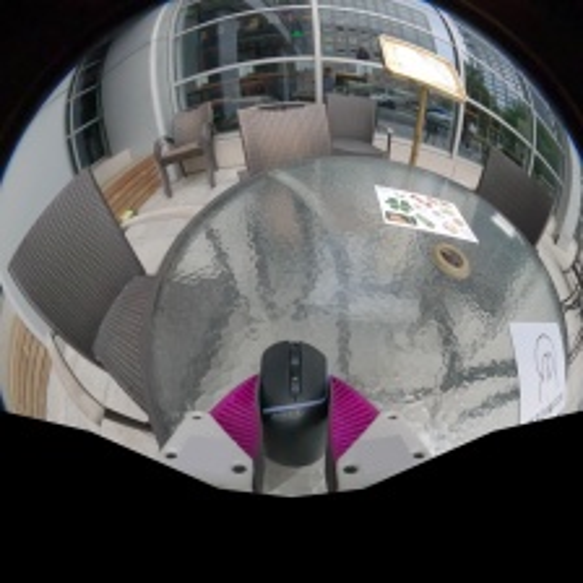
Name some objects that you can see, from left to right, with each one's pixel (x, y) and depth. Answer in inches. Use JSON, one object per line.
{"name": "wooden bench", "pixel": [136, 183], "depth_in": 78.7}
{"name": "brown wicker chair", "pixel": [193, 128], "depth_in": 76.1}
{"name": "brown wicker chair", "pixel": [274, 134], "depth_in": 38.7}
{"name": "brown wicker chair", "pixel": [352, 121], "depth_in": 68.7}
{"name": "sticker sheet", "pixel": [396, 206], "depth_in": 15.6}
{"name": "tape roll", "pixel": [451, 261], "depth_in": 11.7}

